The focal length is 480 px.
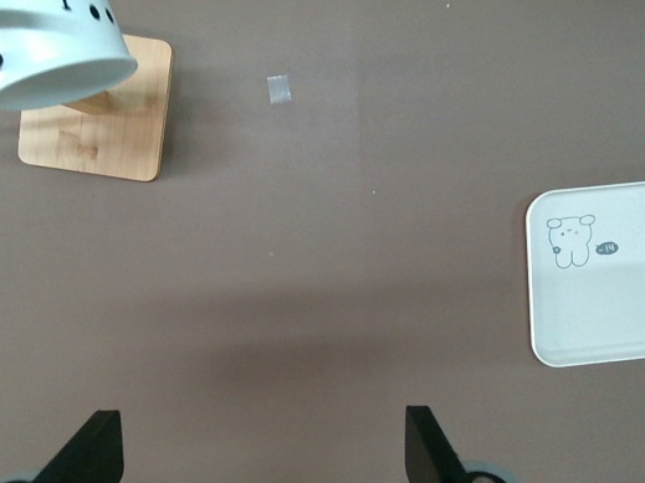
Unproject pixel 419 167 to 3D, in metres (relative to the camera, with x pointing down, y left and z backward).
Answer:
(-0.088, -0.114, -0.574)

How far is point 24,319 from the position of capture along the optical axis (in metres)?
0.555

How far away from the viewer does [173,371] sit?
0.575m

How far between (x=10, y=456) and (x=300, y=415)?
35.9 cm

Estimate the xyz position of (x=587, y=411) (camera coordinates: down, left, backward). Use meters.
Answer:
(0.216, -0.334, -0.625)

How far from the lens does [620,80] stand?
1.909 feet

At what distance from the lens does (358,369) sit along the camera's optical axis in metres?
0.594

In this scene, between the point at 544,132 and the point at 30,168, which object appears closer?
the point at 30,168

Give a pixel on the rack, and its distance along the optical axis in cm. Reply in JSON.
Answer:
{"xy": [96, 119], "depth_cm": 53.0}

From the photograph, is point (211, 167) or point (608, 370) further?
point (608, 370)

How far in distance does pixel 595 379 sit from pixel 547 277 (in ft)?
0.490

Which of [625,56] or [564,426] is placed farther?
[564,426]

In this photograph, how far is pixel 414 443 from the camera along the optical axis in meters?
0.140

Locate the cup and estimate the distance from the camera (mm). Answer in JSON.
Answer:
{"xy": [34, 22], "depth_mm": 256}

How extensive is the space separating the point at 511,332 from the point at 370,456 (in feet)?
0.764

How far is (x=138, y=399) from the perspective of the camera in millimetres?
575

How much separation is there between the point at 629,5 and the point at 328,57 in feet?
1.167

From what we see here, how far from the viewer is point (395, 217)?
578mm

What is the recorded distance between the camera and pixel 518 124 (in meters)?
0.578
